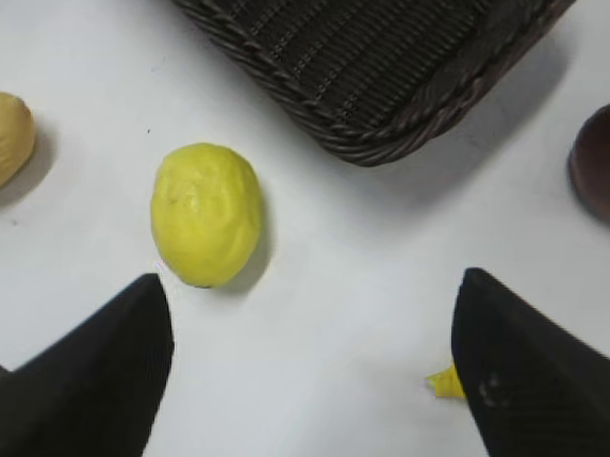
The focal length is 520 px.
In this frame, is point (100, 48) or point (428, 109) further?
point (100, 48)

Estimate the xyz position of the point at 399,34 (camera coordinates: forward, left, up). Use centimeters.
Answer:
(32.5, -6.0, 12.2)

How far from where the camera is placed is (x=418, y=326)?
11.91 inches

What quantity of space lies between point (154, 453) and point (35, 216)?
16.4 cm

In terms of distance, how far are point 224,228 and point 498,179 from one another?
16.5 cm

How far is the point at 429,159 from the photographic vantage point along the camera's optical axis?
0.314 m

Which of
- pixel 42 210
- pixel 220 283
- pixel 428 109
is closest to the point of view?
pixel 428 109

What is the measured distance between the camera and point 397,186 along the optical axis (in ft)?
1.032

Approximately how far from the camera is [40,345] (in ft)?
1.075

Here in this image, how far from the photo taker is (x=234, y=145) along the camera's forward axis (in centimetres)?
33.1

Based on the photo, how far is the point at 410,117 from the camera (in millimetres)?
225

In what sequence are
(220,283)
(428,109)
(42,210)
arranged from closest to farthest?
(428,109) → (220,283) → (42,210)

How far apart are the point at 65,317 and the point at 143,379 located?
249 millimetres

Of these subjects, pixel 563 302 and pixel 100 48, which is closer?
pixel 563 302

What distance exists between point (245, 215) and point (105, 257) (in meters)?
0.112

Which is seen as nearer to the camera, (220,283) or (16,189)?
(220,283)

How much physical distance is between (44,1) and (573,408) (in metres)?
0.402

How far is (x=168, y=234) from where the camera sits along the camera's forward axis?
270 millimetres

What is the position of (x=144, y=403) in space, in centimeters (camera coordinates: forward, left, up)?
(10.9, 3.2, -3.5)

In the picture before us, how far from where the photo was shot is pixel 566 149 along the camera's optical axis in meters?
0.307

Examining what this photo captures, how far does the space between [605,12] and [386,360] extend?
0.825 ft

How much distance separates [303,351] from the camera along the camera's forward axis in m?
0.307

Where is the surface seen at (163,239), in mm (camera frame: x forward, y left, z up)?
(273, 73, -5)
